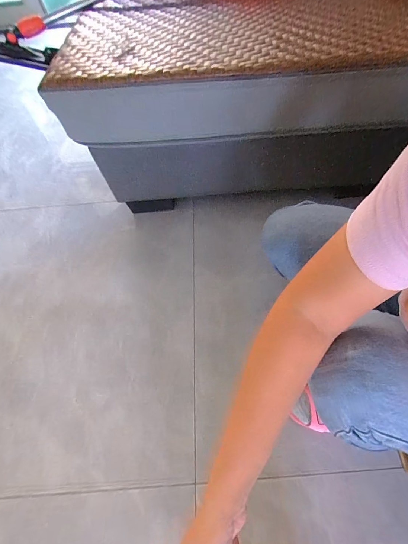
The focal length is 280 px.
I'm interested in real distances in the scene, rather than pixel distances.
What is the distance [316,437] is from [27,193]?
1170mm

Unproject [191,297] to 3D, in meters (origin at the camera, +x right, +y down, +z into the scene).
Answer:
(-0.027, 0.072, 0.798)

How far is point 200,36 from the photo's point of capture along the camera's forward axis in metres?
0.650

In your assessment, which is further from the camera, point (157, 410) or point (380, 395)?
point (157, 410)

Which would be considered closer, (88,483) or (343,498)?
(343,498)

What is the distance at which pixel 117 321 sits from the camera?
76.6 cm

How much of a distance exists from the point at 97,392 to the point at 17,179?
0.858 meters

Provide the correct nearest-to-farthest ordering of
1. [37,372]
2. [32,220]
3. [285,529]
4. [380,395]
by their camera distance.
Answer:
1. [380,395]
2. [285,529]
3. [37,372]
4. [32,220]

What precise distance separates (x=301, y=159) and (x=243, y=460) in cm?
71.2

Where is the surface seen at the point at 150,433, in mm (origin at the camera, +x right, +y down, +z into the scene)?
(-111, 353, 620)

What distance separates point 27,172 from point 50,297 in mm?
553

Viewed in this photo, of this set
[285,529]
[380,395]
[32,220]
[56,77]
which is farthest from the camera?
[32,220]

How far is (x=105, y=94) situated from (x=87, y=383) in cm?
65.0

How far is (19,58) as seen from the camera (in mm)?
790

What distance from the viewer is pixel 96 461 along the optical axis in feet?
2.024

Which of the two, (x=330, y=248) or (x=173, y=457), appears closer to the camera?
(x=330, y=248)

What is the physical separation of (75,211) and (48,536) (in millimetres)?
845

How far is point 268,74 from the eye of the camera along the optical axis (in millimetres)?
550

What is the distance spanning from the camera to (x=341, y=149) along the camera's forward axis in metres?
0.682

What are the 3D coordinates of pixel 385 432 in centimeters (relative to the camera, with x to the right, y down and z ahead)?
(18.5, 16.2, 26.2)

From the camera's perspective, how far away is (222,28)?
2.189ft

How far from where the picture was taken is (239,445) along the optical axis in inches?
10.63

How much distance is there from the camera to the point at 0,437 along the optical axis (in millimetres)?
671
